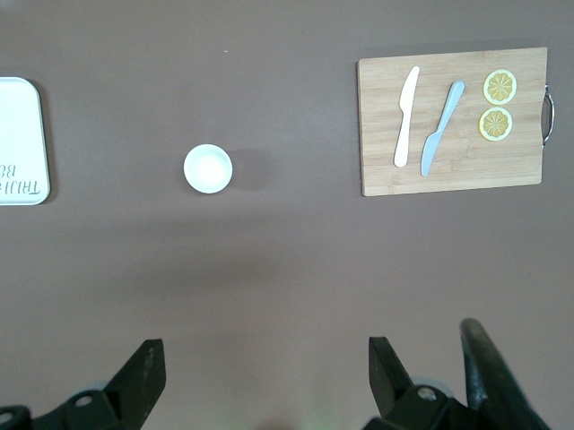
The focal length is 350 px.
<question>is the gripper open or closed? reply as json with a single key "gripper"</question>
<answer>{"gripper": "open"}</answer>
<question>What's the z-distance of pixel column 506, row 386 from the camera? In cm, please. No need to be exact. Write numbers in words.</question>
<answer>Eleven centimetres</answer>
<question>What distance separates pixel column 45, row 170 from the camera? In cm, please. No need to be exact. Write numbers in words.</question>
<answer>Sixty-two centimetres</answer>
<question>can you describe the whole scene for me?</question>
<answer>a plain greyish surface is seen from above, with a wooden board at the upper right holding two knives and two lemon slices. a small round white cup or bowl sits left of the board, and a pale tray with writing on it is cut off at the left edge. dark gripper parts poke in along the bottom.</answer>
<question>How far away from the viewer does the cream tray located at column 13, row 99 sit? In cm, please. No need to be exact. Write numbers in words.</question>
<answer>Sixty centimetres</answer>
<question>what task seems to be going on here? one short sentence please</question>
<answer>it's not clear yet, but it could be arranging or picking up kitchen items.</answer>
<question>distance from camera to the bamboo cutting board located at column 519, row 134? In cm, please. No need to be exact. Write numbers in words.</question>
<answer>Sixty-two centimetres</answer>
